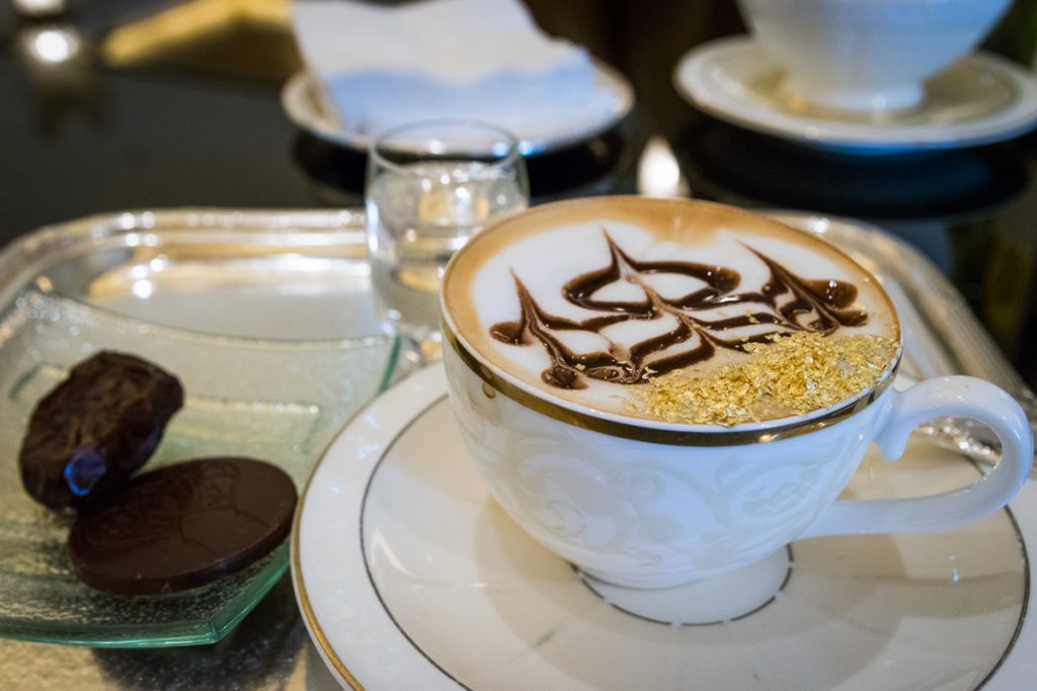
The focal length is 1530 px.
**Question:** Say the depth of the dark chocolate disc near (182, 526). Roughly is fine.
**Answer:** approximately 34 centimeters

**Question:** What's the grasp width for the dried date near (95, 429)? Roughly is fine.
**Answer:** approximately 3 centimeters

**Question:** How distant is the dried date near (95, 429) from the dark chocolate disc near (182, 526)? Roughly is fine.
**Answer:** approximately 3 centimeters

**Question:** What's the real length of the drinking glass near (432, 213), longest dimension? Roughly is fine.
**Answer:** approximately 6 centimeters

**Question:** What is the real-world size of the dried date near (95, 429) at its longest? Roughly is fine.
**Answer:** approximately 4 centimeters

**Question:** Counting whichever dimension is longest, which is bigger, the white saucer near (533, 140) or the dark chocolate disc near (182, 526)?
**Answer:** the white saucer

